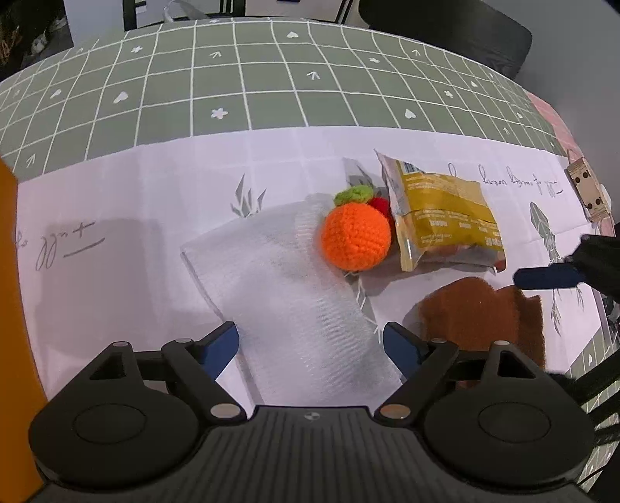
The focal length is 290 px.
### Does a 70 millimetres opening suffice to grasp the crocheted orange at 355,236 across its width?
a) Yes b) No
a)

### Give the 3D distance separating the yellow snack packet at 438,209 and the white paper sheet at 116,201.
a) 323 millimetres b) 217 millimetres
b)

